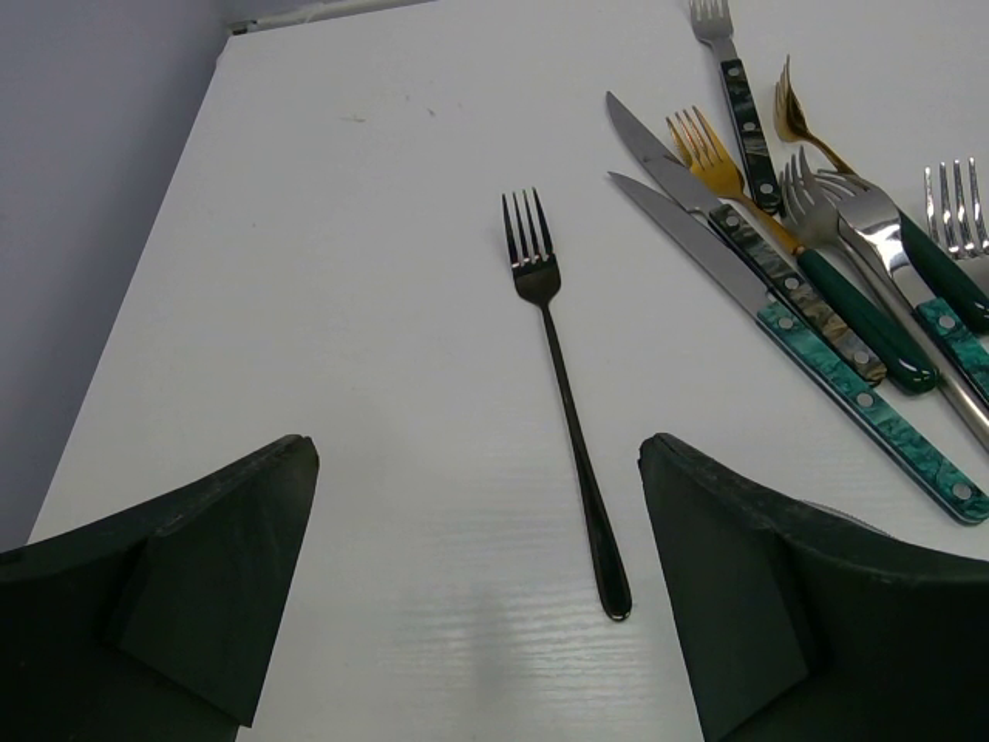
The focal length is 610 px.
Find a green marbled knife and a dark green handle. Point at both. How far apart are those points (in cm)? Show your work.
Green marbled knife: at (915, 455), depth ≈ 22.9 cm
Dark green handle: at (912, 370), depth ≈ 24.3 cm
Difference across the image ≈ 3.4 cm
Depth difference = 24.3 - 22.9 = 1.4 cm
Straight-line distance = sqrt(difference across the image^2 + depth difference^2) = sqrt(3.4^2 + 1.4^2) = 3.7 cm
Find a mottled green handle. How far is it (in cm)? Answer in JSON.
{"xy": [938, 478], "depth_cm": 22.3}
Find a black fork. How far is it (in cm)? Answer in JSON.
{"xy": [533, 262], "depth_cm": 31.3}
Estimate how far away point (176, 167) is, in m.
0.414
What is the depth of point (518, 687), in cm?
22.0
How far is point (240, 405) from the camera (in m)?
0.305
